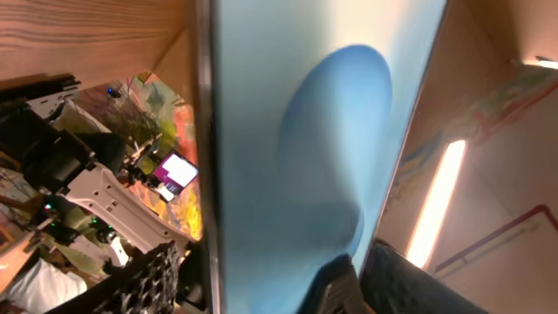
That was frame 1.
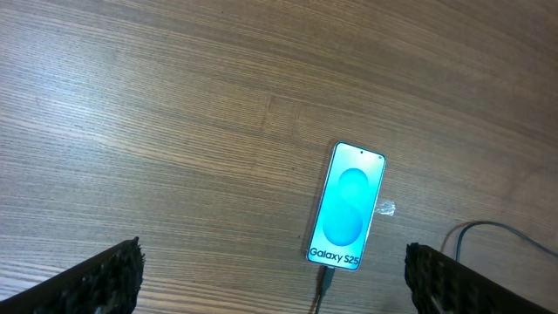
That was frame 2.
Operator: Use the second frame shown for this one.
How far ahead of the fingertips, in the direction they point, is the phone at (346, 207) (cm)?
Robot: 20.8 centimeters.
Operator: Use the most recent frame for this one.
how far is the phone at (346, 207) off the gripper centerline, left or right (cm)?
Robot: 8.1 centimeters to the right.
